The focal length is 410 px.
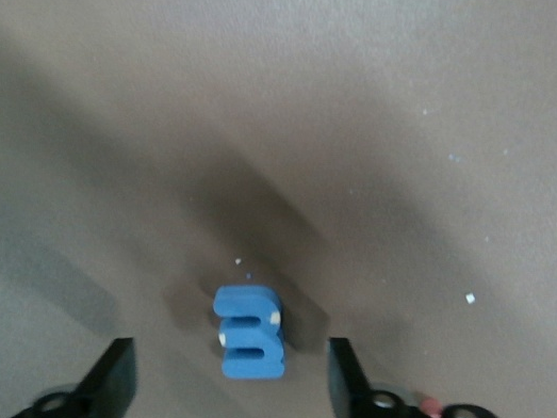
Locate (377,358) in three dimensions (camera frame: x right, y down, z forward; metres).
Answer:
(0.038, 0.057, 0.161)

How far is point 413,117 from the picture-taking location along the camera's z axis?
129 millimetres

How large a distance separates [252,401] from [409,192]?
4.17 inches

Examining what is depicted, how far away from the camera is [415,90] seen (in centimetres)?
12.6

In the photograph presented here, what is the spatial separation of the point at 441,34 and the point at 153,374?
162mm

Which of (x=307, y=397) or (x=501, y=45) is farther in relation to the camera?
(x=307, y=397)

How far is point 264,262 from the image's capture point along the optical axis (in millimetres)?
149

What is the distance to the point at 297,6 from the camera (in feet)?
0.39

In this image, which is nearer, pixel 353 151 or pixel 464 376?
pixel 353 151

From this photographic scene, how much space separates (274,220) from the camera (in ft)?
0.47

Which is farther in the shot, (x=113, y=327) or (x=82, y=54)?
(x=113, y=327)

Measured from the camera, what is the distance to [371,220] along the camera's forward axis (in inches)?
5.57

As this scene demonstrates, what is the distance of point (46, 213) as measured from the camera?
0.14 metres

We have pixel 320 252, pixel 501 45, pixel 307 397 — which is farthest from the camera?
pixel 307 397

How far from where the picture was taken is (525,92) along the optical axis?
12.5cm

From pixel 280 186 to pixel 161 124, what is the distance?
4.4cm

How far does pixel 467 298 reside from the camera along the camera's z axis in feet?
0.49

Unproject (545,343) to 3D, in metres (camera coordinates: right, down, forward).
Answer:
(0.098, 0.049, 0.156)

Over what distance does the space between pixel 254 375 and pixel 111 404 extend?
0.05 metres

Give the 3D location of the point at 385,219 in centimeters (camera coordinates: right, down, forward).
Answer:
(3.6, 0.3, 14.1)

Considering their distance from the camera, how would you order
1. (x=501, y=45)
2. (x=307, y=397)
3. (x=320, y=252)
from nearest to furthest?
1. (x=501, y=45)
2. (x=320, y=252)
3. (x=307, y=397)

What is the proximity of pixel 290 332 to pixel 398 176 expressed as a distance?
0.07 m
